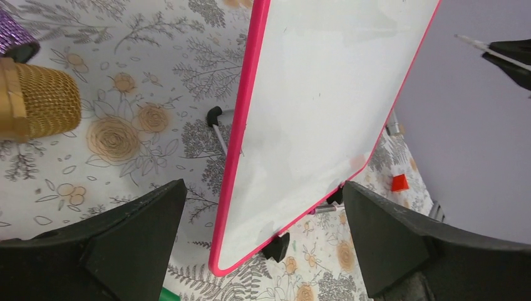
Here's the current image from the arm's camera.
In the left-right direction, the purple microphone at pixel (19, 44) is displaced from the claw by 14.9 cm to the left.
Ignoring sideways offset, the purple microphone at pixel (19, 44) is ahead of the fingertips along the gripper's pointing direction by 7.4 cm.
